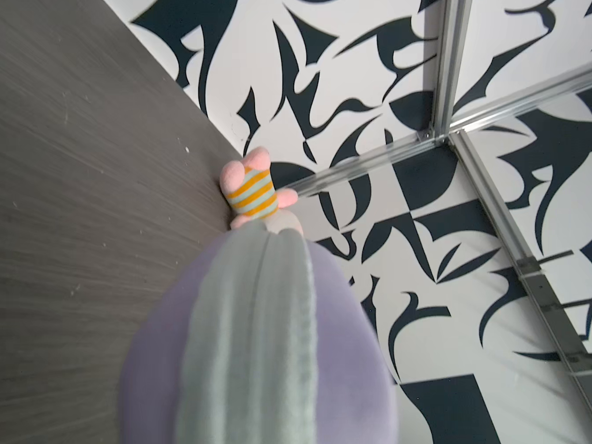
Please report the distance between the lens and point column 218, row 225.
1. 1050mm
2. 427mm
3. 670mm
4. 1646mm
2.

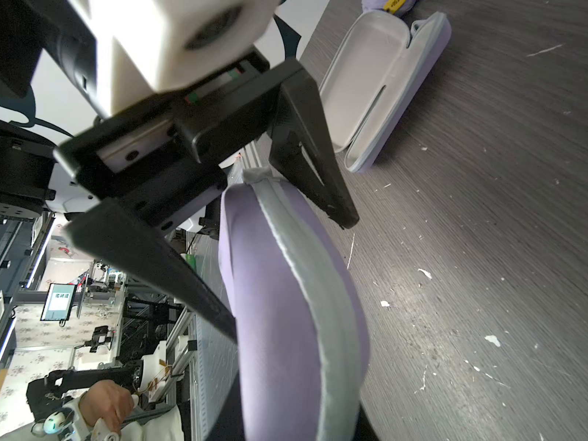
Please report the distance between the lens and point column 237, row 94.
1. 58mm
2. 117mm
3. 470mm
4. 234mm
2.

